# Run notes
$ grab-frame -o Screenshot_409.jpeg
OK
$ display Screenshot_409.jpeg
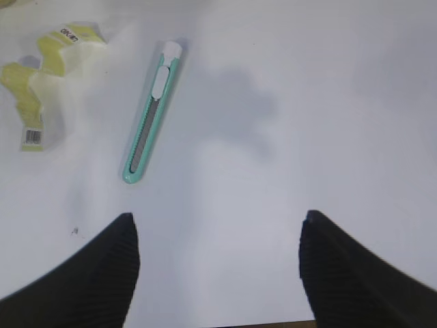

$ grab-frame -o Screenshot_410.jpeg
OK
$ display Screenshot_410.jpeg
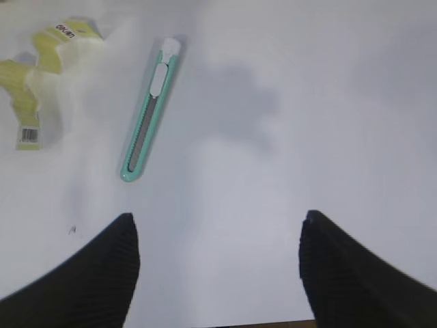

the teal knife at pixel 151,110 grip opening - 17 millimetres
